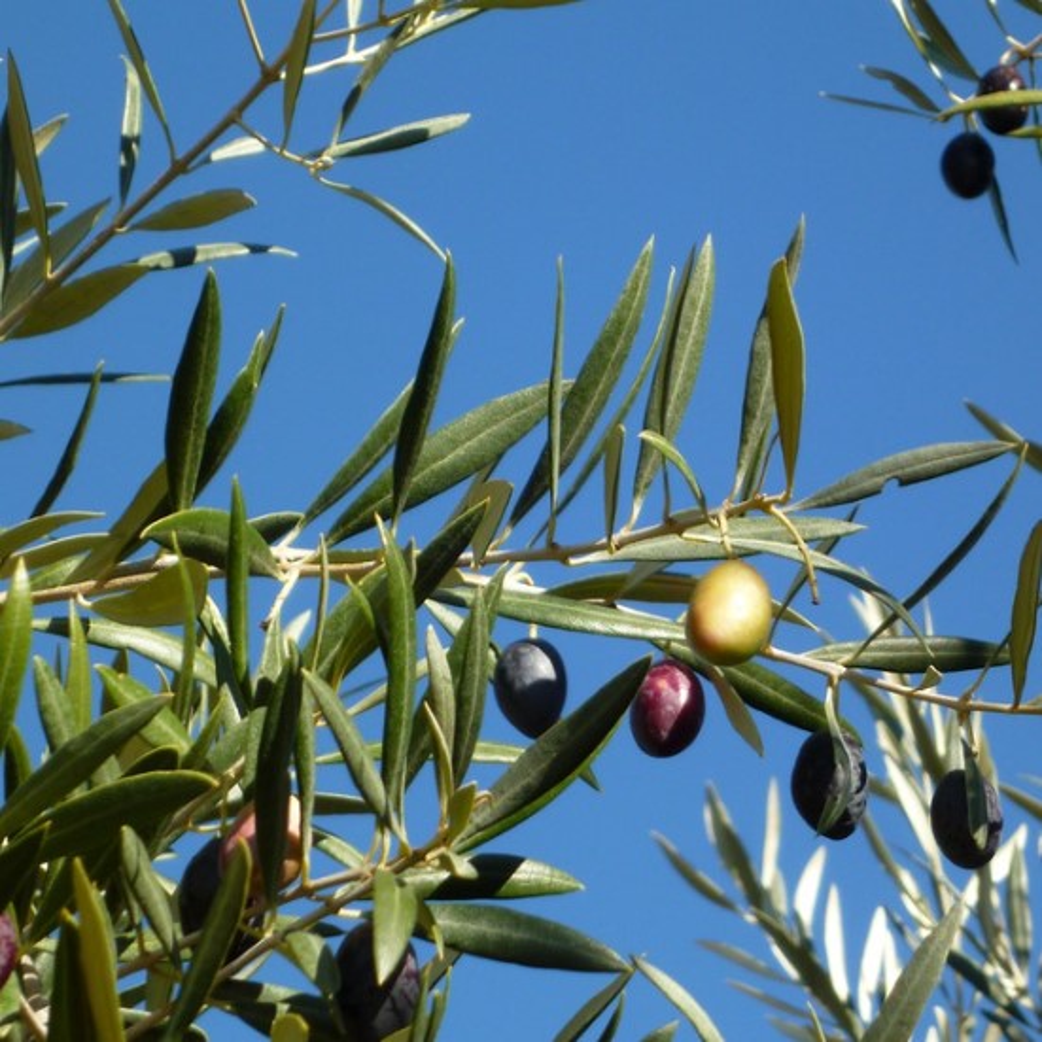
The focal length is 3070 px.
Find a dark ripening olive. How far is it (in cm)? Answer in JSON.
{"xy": [205, 893], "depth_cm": 58.0}
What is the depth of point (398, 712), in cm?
57.9
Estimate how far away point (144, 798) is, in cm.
56.3
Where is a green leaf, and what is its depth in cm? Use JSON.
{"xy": [399, 672], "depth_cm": 57.5}
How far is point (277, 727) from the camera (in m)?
0.557
